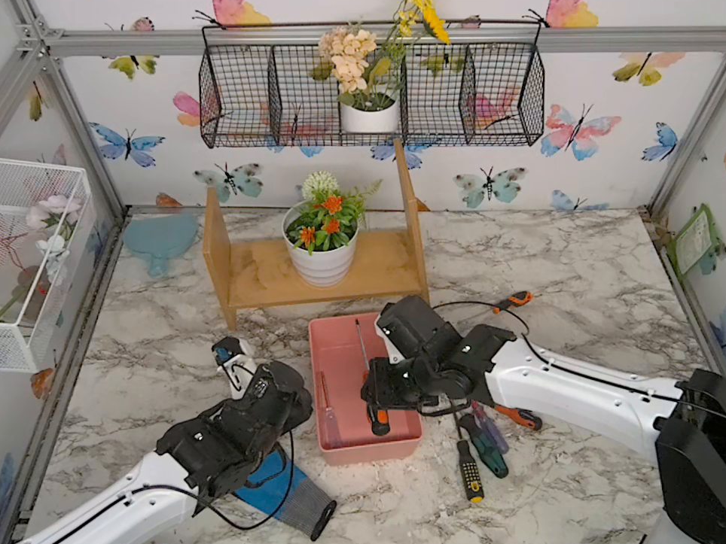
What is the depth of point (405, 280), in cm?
102.2
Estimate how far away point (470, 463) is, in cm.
86.1
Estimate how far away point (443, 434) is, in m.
0.916
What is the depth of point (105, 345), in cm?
102.3
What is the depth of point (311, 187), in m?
0.950
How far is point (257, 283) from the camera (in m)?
1.018
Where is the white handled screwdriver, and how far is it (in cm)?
(330, 434), 90.6 cm
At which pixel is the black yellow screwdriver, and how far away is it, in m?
(474, 479), 0.847 m
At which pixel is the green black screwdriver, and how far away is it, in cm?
(486, 451), 87.0 cm
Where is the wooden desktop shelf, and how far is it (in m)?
(388, 264), 1.049 m
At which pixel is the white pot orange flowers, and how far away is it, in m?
(321, 230), 0.901 m
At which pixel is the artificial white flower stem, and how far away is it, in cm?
(53, 211), 76.9 cm
